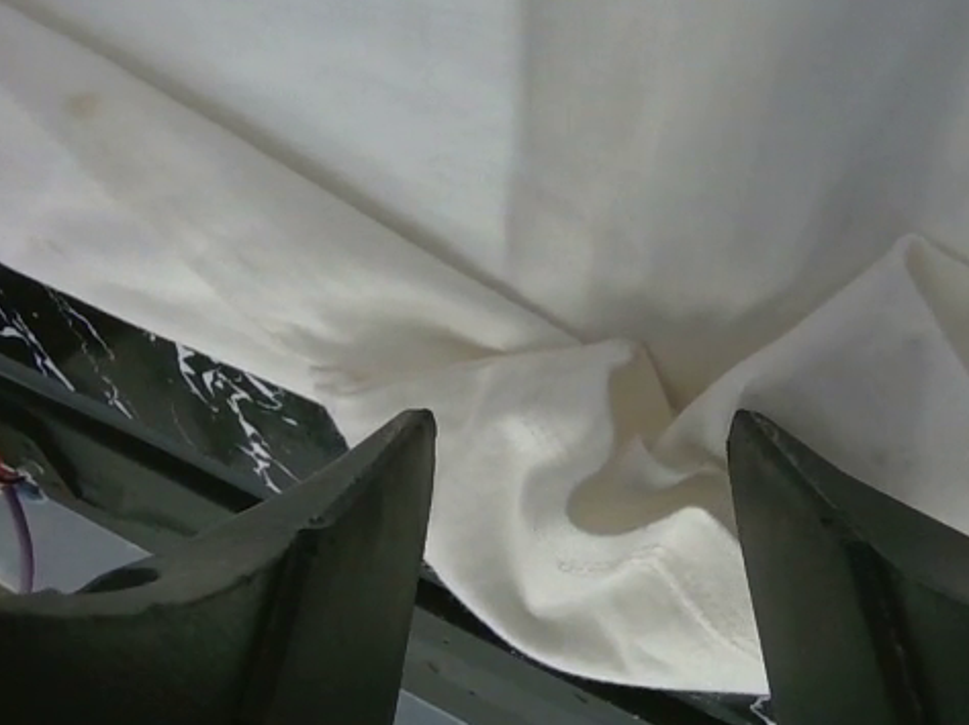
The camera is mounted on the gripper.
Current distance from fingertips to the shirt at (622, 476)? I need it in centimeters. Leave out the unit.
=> 1.6
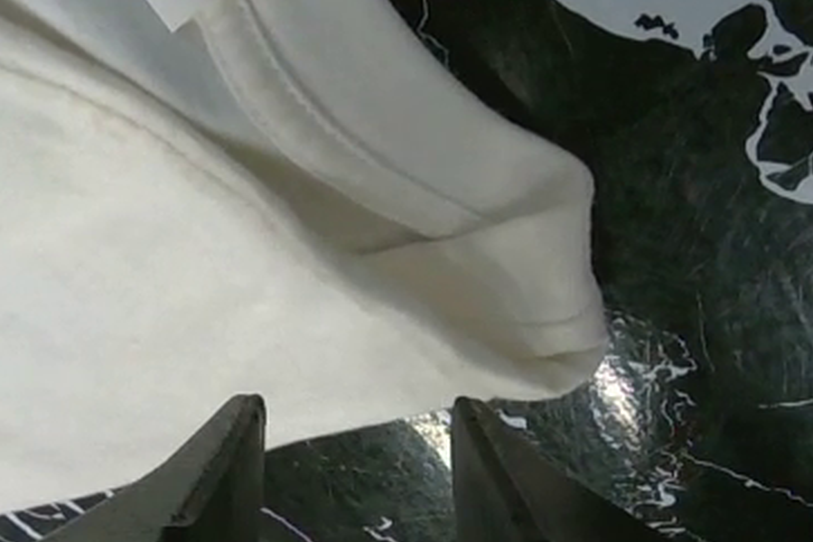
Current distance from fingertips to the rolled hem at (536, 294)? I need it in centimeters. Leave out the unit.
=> 4.1
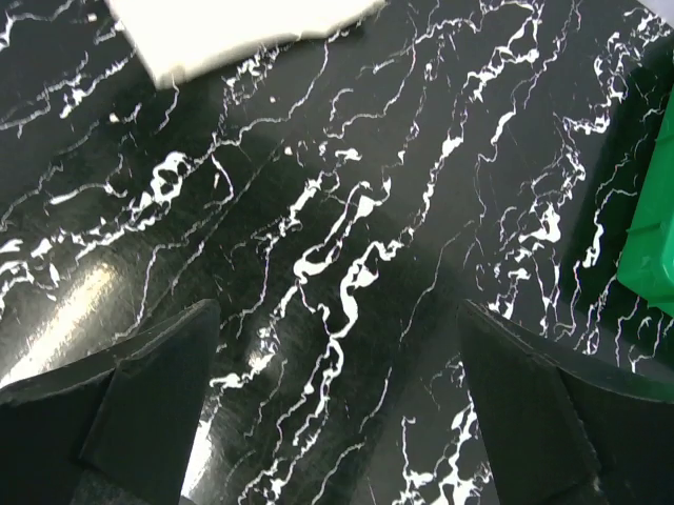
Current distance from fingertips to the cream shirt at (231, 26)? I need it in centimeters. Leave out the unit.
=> 29.0
